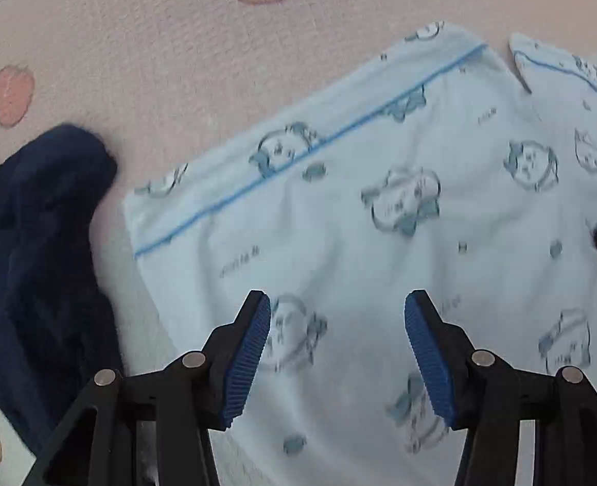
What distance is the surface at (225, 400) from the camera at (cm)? 7 cm
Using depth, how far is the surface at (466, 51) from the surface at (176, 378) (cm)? 24 cm
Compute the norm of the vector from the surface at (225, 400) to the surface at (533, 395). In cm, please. 8 cm
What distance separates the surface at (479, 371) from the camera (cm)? 7 cm
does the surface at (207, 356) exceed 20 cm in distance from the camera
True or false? False
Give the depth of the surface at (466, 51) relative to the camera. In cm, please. 16 cm
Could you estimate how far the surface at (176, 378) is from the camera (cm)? 7 cm
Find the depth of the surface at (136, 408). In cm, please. 7 cm
